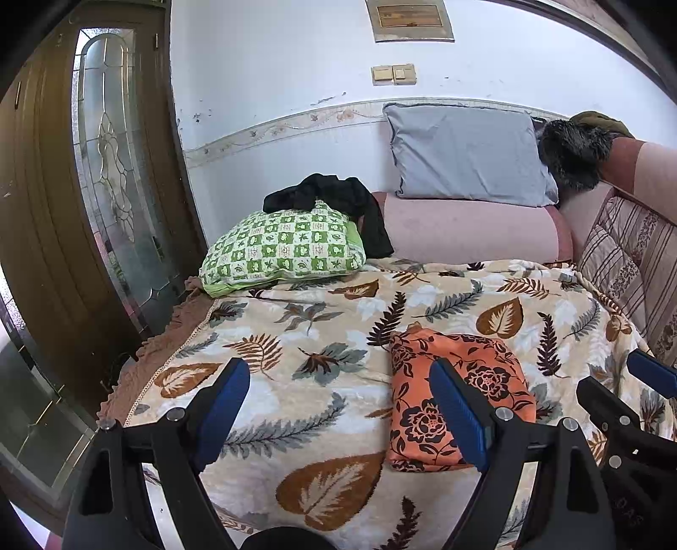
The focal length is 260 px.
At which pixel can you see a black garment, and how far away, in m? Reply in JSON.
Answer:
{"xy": [338, 199], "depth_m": 0.815}

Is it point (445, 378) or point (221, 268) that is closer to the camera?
point (445, 378)

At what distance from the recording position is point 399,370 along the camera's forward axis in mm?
397

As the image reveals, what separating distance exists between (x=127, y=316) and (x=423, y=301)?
107.9 centimetres

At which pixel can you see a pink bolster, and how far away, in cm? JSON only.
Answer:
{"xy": [469, 233], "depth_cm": 73.0}

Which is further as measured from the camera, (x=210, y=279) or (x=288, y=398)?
(x=210, y=279)

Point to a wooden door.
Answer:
(84, 191)

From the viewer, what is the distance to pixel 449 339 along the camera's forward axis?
0.448m

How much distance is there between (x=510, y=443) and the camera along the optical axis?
56 mm

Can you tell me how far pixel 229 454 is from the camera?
0.332 m

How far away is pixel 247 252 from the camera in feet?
2.334

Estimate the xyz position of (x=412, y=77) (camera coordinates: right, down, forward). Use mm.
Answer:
(289, -824, 719)

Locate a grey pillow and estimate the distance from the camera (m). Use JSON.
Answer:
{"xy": [465, 157], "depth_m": 0.732}

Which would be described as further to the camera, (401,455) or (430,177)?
(430,177)

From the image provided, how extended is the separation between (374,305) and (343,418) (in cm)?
30.7

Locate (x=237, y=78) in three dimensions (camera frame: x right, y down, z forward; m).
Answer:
(-0.462, -0.980, 0.832)

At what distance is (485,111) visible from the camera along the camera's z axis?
65.5 cm

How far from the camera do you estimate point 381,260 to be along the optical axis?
801 millimetres

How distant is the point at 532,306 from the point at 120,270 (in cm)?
139.4

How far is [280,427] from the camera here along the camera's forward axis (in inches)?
14.72

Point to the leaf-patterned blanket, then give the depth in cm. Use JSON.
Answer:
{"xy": [321, 339], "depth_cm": 56.4}

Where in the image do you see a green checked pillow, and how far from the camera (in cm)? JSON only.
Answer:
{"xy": [283, 250], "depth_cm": 71.0}

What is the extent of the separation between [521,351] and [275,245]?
676 millimetres
